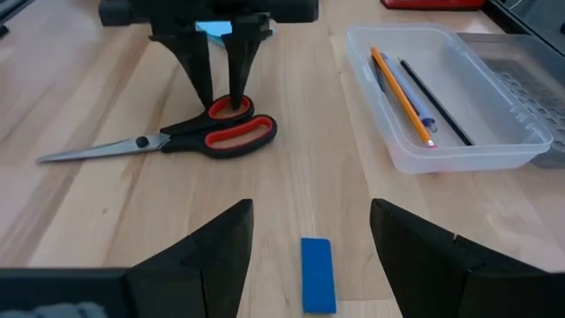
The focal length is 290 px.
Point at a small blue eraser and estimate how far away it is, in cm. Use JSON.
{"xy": [319, 287], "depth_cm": 18.0}
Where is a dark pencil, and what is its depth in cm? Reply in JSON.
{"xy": [404, 64], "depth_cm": 35.8}
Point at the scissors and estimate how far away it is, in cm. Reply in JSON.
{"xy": [195, 135], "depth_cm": 25.0}
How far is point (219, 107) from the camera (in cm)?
27.8
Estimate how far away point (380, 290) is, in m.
0.187
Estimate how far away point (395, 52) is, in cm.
37.5
